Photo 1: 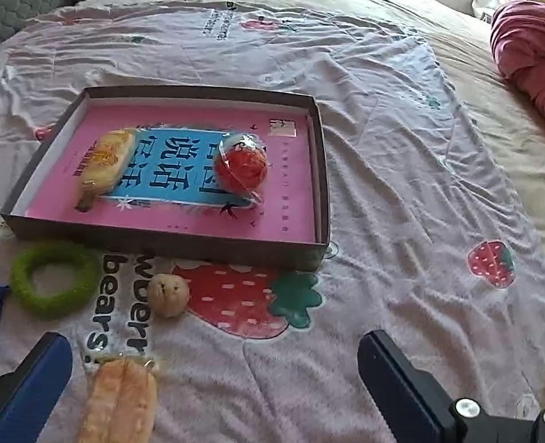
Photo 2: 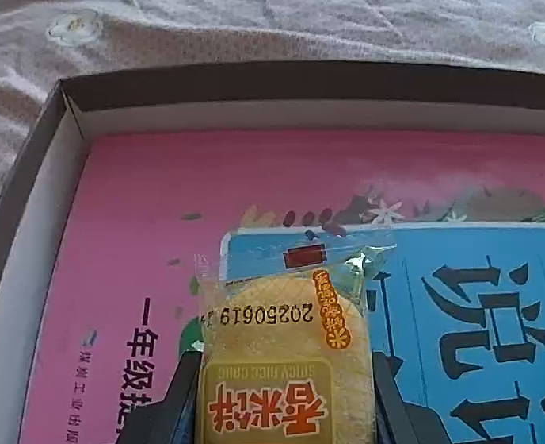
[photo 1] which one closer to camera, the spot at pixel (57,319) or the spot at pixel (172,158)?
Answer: spot at pixel (57,319)
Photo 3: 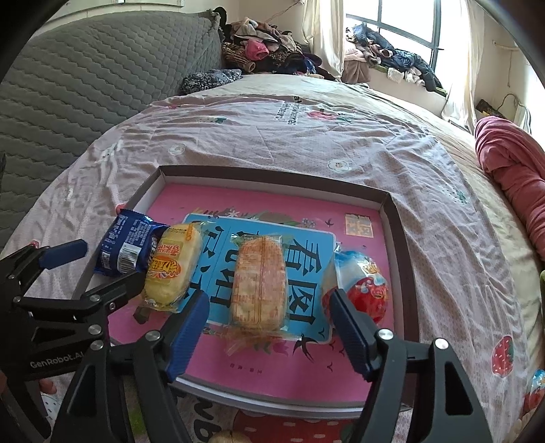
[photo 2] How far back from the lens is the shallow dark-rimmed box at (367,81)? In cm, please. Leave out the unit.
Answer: 18.0
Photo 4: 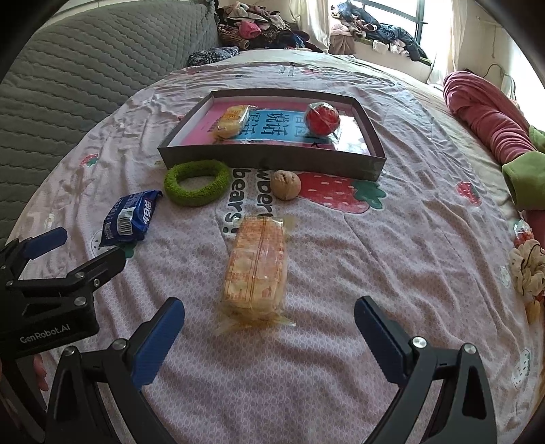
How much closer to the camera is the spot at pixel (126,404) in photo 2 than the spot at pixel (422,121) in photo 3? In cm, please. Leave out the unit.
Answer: 51.0
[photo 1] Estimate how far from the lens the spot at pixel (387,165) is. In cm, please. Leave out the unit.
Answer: 39.5
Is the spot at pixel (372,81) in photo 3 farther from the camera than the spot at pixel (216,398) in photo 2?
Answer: Yes
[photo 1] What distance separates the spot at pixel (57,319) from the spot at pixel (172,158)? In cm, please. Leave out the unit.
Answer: 20.5
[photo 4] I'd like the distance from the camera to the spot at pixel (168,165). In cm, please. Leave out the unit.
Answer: 25.9
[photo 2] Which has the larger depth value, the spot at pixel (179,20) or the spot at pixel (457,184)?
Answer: spot at pixel (179,20)
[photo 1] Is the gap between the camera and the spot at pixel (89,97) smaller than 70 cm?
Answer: Yes
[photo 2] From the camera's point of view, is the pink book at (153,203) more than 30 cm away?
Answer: No
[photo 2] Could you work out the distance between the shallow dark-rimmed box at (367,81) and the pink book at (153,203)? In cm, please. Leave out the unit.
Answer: 9.2
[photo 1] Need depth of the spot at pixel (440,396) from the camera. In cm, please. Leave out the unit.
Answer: 7.6
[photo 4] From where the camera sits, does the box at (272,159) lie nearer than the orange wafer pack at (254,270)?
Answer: No
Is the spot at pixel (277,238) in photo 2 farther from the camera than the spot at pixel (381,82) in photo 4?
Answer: No
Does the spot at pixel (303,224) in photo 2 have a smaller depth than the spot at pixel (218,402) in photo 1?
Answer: Yes
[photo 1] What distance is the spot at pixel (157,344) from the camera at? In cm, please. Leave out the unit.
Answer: 23.6
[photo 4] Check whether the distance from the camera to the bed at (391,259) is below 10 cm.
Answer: No
